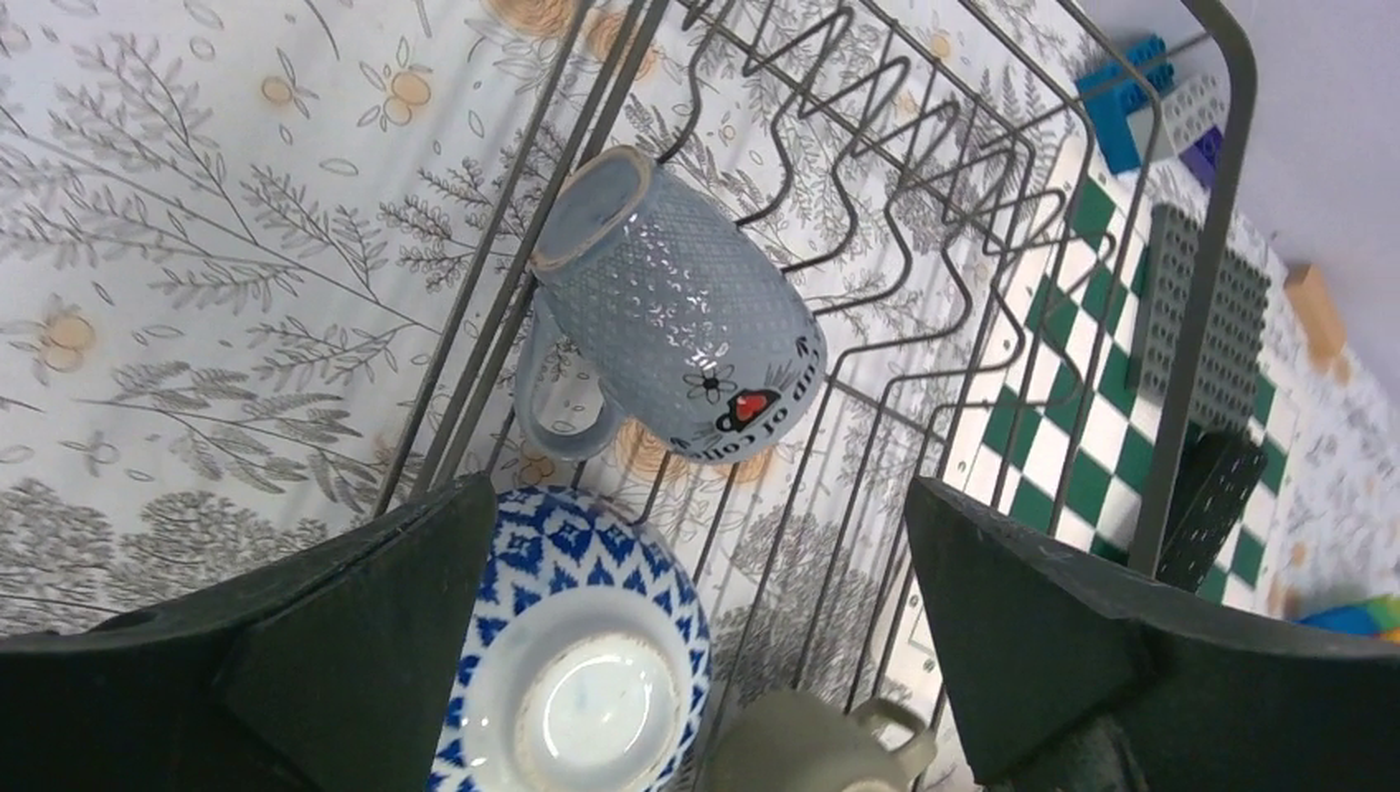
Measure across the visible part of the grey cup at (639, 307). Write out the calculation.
Actual size ≈ 8.9 cm
Edges: (537, 295), (820, 330)
Apparent size = √((820 - 537)² + (330 - 295)²) = 285 px
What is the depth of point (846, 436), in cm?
33.9
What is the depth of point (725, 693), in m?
0.304
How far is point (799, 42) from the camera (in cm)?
32.5
